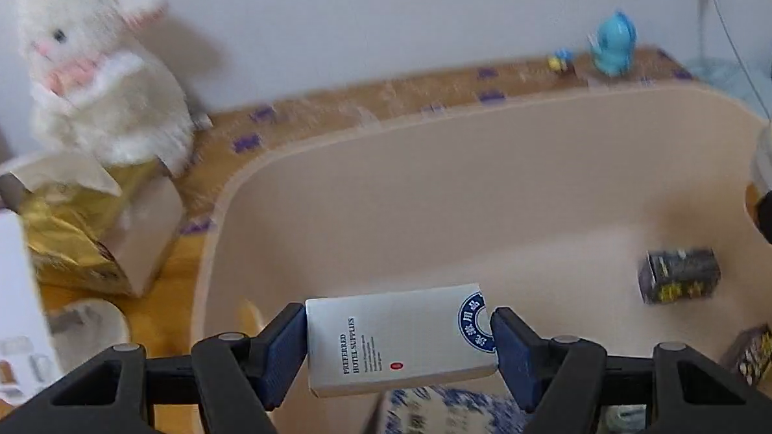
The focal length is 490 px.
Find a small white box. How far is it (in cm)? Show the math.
Pixel: (394, 339)
Edge pixels: (396, 292), (404, 386)
Span in the image = √((404 - 396)² + (386 - 292)²) = 94 px
Actual span ≈ 2.9 cm
Depth = focal length · actual span / span in the image = 490 · 2.9 / 94 = 15.1 cm
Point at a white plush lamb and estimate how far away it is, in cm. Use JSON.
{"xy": [106, 99], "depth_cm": 34.9}
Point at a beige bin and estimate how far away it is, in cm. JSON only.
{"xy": [542, 199], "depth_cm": 29.0}
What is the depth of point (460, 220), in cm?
28.7
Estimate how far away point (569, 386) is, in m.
0.080
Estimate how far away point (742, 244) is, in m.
0.252
